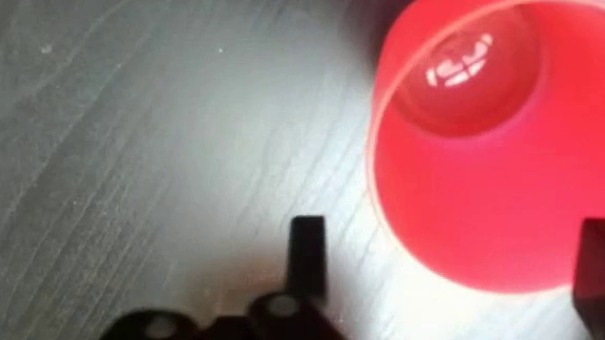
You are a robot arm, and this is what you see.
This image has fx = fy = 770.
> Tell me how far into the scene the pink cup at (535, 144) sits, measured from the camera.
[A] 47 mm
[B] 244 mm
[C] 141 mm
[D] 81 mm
[B] 244 mm
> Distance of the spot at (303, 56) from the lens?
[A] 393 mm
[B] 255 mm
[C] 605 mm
[B] 255 mm
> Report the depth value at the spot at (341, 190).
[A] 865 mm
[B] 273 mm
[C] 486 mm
[B] 273 mm
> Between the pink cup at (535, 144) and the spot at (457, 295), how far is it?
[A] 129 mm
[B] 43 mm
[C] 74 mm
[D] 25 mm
[C] 74 mm
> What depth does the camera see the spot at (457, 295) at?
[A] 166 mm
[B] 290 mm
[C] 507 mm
[B] 290 mm
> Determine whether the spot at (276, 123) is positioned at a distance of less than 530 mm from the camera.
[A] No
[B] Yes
[B] Yes
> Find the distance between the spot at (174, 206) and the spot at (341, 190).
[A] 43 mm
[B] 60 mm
[B] 60 mm
